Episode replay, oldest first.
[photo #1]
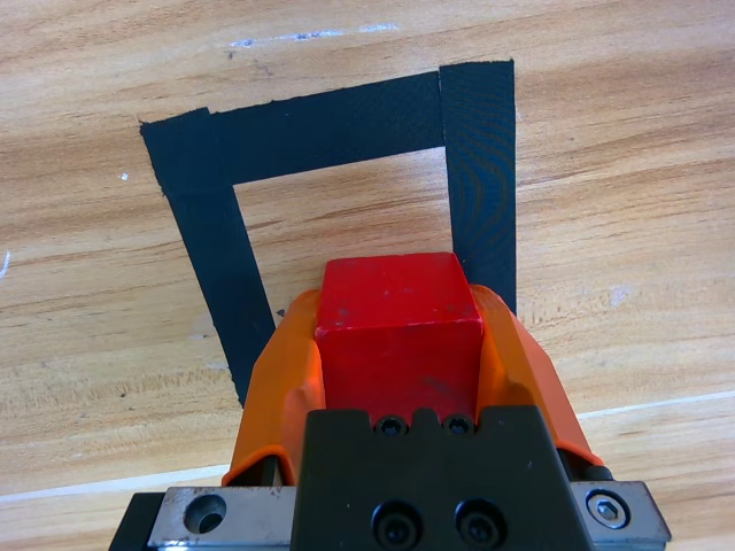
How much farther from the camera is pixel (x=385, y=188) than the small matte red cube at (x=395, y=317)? About 2.1 centimetres further away.
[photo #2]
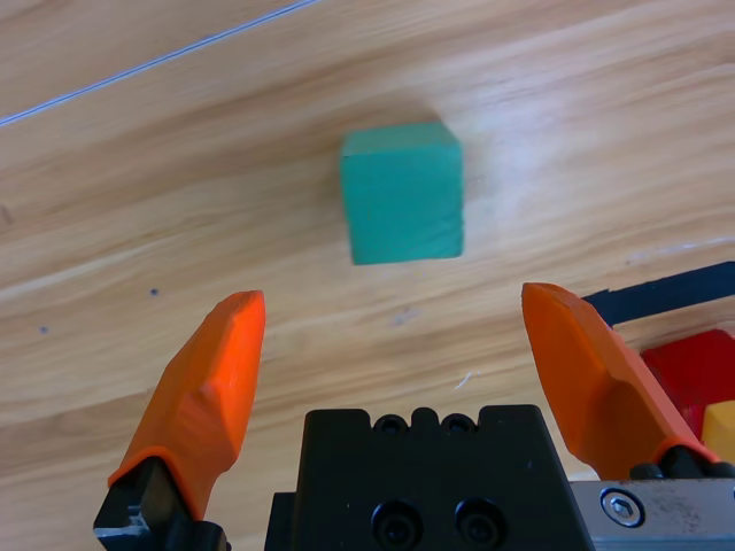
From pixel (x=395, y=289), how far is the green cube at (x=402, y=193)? Estimated: 7.3 centimetres.
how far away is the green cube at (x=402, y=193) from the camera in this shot About 15.1 centimetres from the camera.
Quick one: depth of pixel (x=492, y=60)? About 16.8 centimetres.
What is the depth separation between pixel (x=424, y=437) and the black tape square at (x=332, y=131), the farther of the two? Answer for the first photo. The gap is 5.1 centimetres.
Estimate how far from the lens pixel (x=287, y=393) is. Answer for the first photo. Pixel (x=287, y=393) sits about 9.6 centimetres away.
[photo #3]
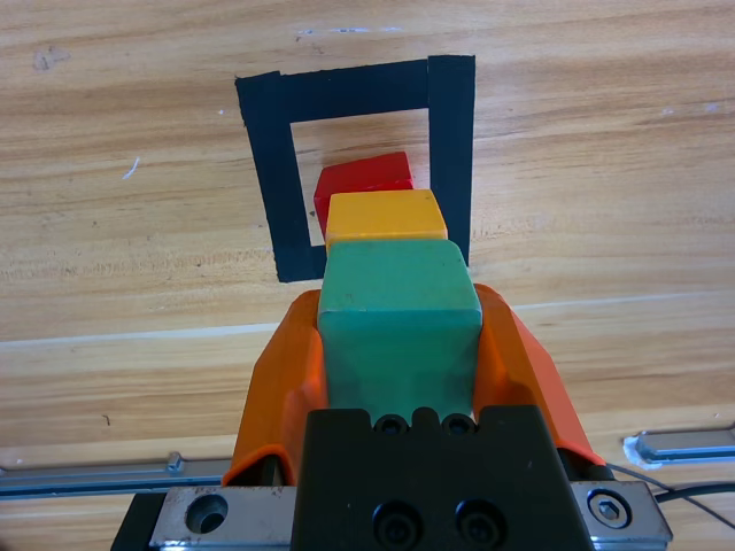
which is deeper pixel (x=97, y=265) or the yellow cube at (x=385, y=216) Pixel (x=97, y=265) is the more distant one.
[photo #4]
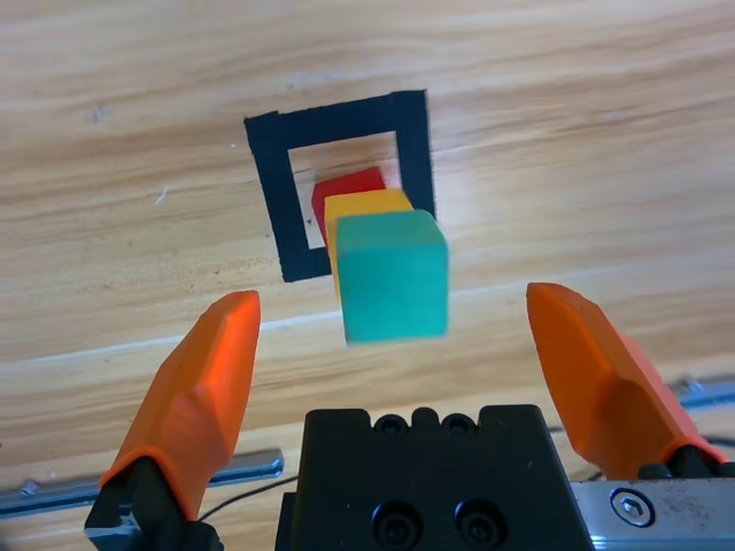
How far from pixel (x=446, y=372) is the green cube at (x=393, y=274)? I'd say 19.1 centimetres.
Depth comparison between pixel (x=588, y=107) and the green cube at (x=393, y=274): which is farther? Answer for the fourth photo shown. Looks like pixel (x=588, y=107).
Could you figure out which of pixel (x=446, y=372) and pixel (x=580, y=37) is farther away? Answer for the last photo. Pixel (x=446, y=372) lies farther out.
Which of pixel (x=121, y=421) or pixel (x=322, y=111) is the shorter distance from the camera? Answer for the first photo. pixel (x=322, y=111)
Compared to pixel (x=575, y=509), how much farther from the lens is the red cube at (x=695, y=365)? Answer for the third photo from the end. Roughly 14.8 centimetres.
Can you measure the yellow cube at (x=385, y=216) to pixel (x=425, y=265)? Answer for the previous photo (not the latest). Around 3.1 centimetres, point to point.
